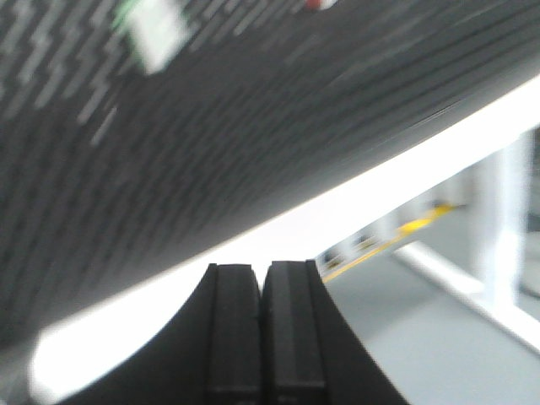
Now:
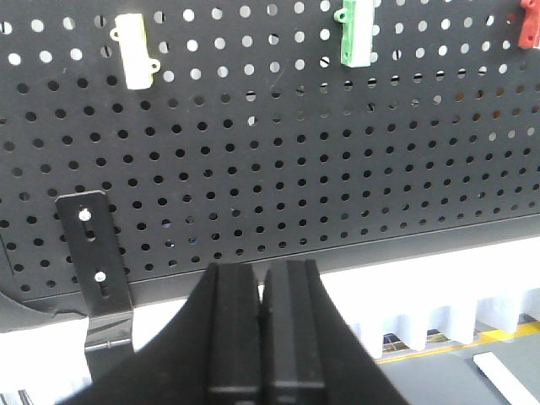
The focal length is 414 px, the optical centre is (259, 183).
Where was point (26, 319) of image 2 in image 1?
out of view
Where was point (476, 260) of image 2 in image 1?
[357, 186]
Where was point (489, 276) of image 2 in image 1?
[372, 197]
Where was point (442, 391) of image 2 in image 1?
[383, 287]
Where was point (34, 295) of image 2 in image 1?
out of view
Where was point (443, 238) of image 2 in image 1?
[324, 174]
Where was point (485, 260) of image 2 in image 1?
[365, 183]
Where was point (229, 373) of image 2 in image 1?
on the gripper
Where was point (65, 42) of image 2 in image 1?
out of view
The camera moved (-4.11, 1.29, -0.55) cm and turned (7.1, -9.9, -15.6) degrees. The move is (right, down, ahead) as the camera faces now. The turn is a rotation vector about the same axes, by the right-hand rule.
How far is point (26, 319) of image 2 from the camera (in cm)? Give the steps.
In image 1: out of view, so can't triangulate
Estimated depth ≈ 28.3 cm
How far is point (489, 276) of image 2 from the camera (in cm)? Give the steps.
In image 1: (372, 197)
Lens distortion: small
With the camera's turn undone = (372, 197) rotated by (-7.1, 9.9, 15.6) degrees = (439, 294)
Disparity in x = 439 − 489 = -50 px
Pixels from centre = 439 − 259 = 180 px
Depth = (focal length × move right − pixels from centre × move ahead) ÷ disparity = (414 × (-4.11) − 180 × (-0.55)) ÷ (-50) = (-1701.54 − (-99)) ÷ (-50) = -1602.54 ÷ (-50) = 32.1 cm
